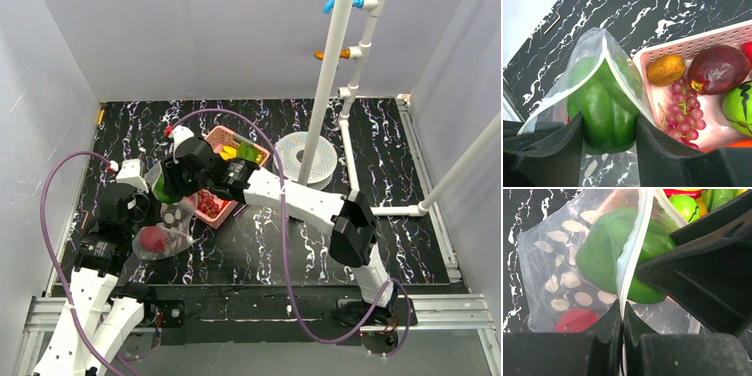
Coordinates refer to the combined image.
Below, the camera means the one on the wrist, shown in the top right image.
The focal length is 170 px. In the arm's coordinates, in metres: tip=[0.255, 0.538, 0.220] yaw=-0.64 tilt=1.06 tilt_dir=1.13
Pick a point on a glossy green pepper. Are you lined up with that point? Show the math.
Glossy green pepper: pixel (603, 97)
Going straight down, the gripper lands at: (610, 116)
Offset right in the image ≈ 0.002 m
Offset up in the image ≈ 0.014 m
Image right, in the arm's axes = (cos(yaw), sin(yaw)) = (cos(-0.64), sin(-0.64)) = (0.802, -0.597)
Image up, in the arm's axes = (-sin(yaw), cos(yaw)) = (0.597, 0.802)
Move = offset right · image right + offset up · image up = 0.002 · (0.802, -0.597) + 0.014 · (0.597, 0.802) = (0.010, 0.010) m
Target = tip + move = (0.255, 0.538) + (0.010, 0.010) = (0.265, 0.548) m
Length of the move = √(0.010² + 0.010²) = 0.014 m
Lined up (within 0.02 m)? 0.014 < 0.02, so yes
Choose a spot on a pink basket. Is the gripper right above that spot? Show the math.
Pink basket: pixel (696, 43)
Going straight down, the gripper lands at: (610, 116)
Offset right in the image ≈ 0.095 m
Offset up in the image ≈ 0.112 m
Image right, in the arm's axes = (cos(yaw), sin(yaw)) = (cos(-0.64), sin(-0.64)) = (0.802, -0.597)
Image up, in the arm's axes = (-sin(yaw), cos(yaw)) = (0.597, 0.802)
Move = offset right · image right + offset up · image up = 0.095 · (0.802, -0.597) + 0.112 · (0.597, 0.802) = (0.143, 0.033) m
Target = tip + move = (0.255, 0.538) + (0.143, 0.033) = (0.398, 0.571) m
Length of the move = √(0.143² + 0.033²) = 0.147 m
Lined up (within 0.02 m)? 0.147 ≥ 0.02, so no
